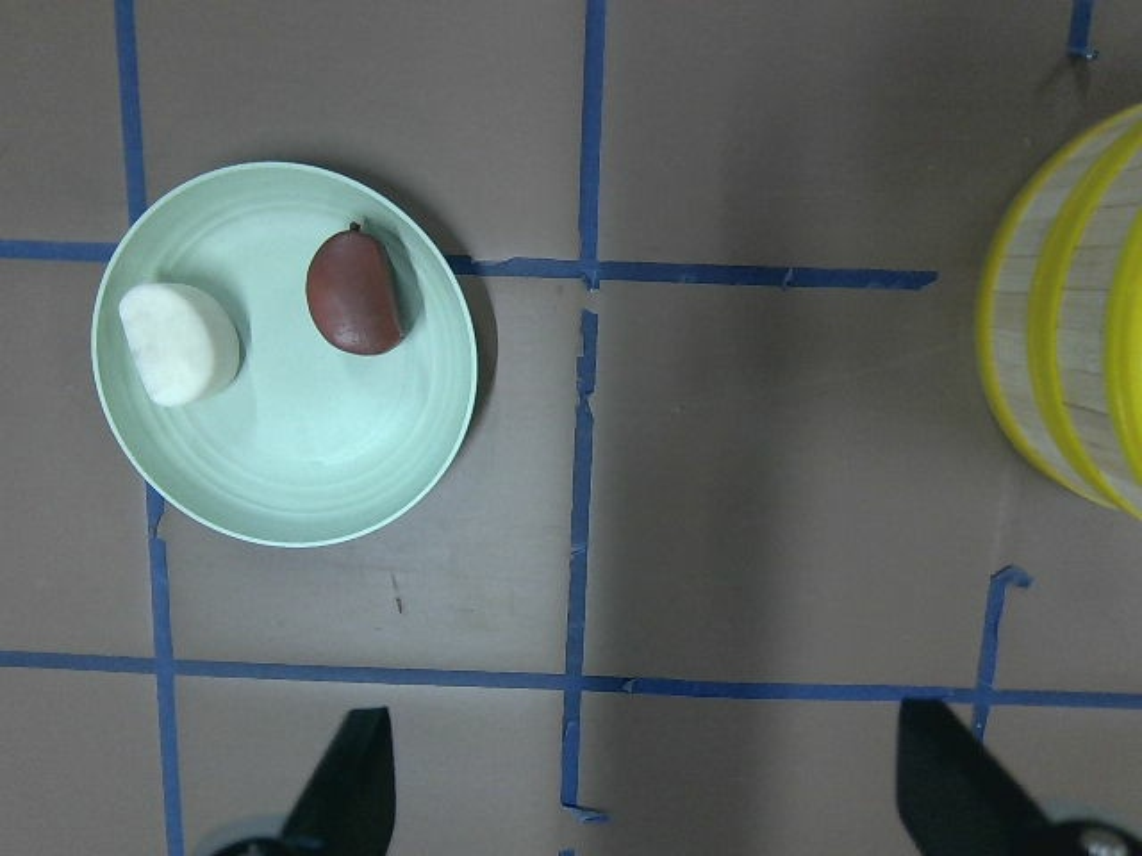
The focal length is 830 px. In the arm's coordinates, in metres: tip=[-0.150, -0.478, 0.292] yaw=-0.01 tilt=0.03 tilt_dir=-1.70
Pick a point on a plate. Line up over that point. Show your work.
Plate: pixel (323, 441)
Spot straight below the gripper: (604, 454)
Offset right in the picture ≈ -0.154 m
Offset up in the picture ≈ 0.011 m
Picture right, in the arm's axes = (cos(yaw), sin(yaw)) = (cos(-0.01), sin(-0.01)) = (1.000, -0.010)
Picture up, in the arm's axes = (-sin(yaw), cos(yaw)) = (0.010, 1.000)
Move = offset right × picture right + offset up × picture up = -0.154 × (1.000, -0.010) + 0.011 × (0.010, 1.000) = (-0.154, 0.013) m
Goal = tip + move = (-0.150, -0.478) + (-0.154, 0.013) = (-0.304, -0.465) m
Length of the move = √((-0.154)² + 0.013²) = 0.155 m
Lined up already (within 0.02 m)? 0.155 ≥ 0.02, so no
